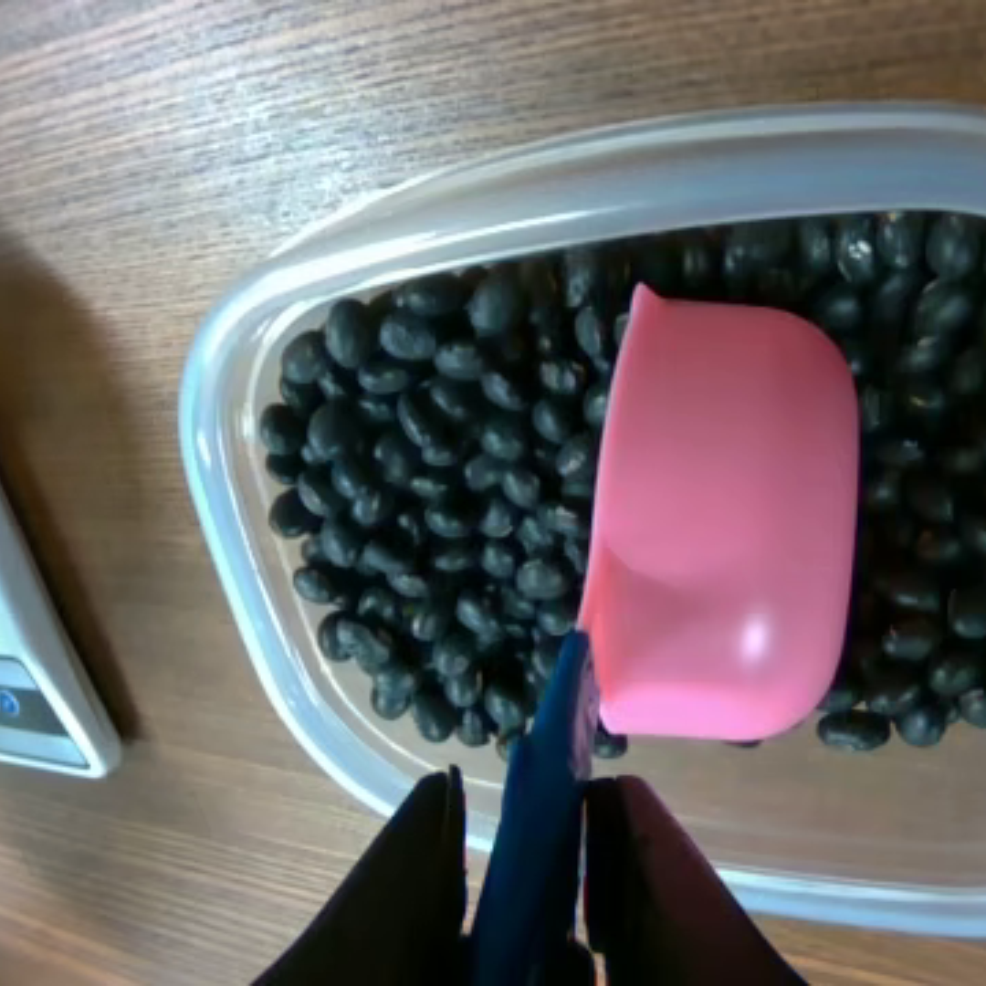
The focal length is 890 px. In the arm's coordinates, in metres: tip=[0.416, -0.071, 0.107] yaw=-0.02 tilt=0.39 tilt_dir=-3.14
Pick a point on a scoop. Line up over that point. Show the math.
Scoop: pixel (724, 494)
Where the gripper would land: (634, 637)
Offset right in the image ≈ 0.009 m
Offset up in the image ≈ 0.018 m
Image right, in the arm's axes = (cos(yaw), sin(yaw)) = (cos(-0.02), sin(-0.02)) = (1.000, -0.020)
Image up, in the arm's axes = (-sin(yaw), cos(yaw)) = (0.020, 1.000)
Move = offset right × image right + offset up × image up = 0.009 × (1.000, -0.020) + 0.018 × (0.020, 1.000) = (0.009, 0.018) m
New position = tip + move = (0.416, -0.071) + (0.009, 0.018) = (0.425, -0.053) m
Length of the move = √(0.009² + 0.018²) = 0.02012 m
Lined up already (within 0.02 m)? 0.02012 ≥ 0.02, so no
